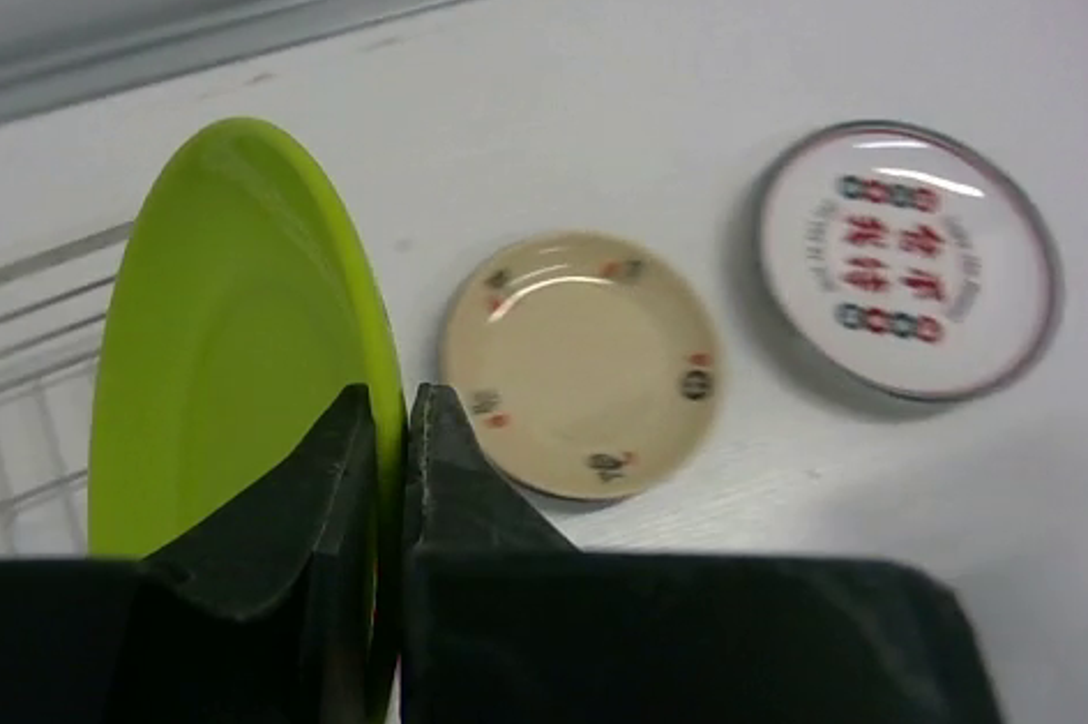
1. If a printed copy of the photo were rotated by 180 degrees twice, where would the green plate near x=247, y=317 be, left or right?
left
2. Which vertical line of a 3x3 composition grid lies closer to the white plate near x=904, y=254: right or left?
right
